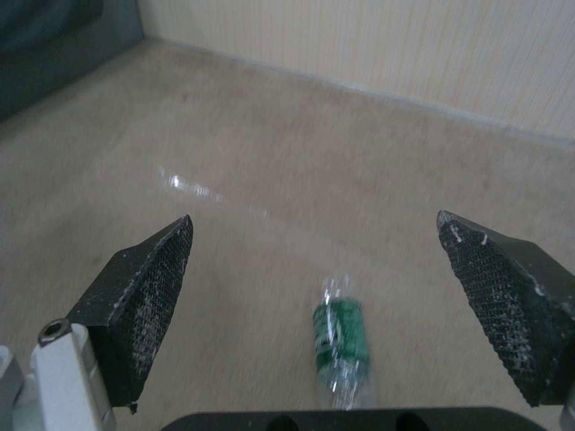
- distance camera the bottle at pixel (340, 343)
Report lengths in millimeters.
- Roughly 295 millimeters.
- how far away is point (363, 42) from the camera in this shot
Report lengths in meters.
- I'd estimate 0.649 meters.
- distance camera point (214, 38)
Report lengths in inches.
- Roughly 31.8 inches.
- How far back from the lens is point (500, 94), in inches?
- I'd estimate 22.7 inches.
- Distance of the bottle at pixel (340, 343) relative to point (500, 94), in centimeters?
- approx 54.5 centimeters
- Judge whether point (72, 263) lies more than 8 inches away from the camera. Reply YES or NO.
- YES
